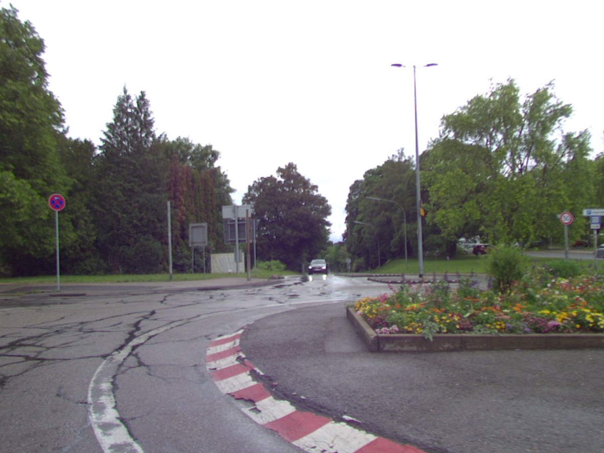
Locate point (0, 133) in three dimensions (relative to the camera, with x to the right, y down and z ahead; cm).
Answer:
(-1537, -460, 2531)

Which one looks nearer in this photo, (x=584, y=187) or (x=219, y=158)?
(x=584, y=187)

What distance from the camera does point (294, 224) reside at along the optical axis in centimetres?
7650

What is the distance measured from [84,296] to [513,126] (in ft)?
121

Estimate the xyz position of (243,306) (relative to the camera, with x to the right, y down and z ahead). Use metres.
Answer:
(-1.53, 2.02, 13.11)

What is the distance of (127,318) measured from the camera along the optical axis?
10.7 meters

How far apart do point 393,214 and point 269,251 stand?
19128 millimetres

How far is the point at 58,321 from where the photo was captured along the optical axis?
9.86 m

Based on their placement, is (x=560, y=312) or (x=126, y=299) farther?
(x=126, y=299)

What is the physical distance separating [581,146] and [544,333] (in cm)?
4556

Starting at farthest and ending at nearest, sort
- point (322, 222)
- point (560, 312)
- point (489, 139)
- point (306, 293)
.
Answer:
point (322, 222) → point (489, 139) → point (306, 293) → point (560, 312)

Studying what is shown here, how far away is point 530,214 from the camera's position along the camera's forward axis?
144ft

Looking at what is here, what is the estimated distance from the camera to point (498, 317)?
21.6ft

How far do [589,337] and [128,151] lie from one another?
3457 cm

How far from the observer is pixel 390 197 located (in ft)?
258

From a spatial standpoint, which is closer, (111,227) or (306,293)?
(306,293)

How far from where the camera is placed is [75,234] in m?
28.4

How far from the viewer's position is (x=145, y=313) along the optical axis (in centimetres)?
1150

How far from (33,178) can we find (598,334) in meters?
25.5

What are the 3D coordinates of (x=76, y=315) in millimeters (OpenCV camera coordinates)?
(-5005, 1908, 10966)

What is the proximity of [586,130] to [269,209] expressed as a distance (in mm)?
42276

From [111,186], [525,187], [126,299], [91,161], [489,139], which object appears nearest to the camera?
[126,299]

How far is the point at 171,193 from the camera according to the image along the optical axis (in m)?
37.1
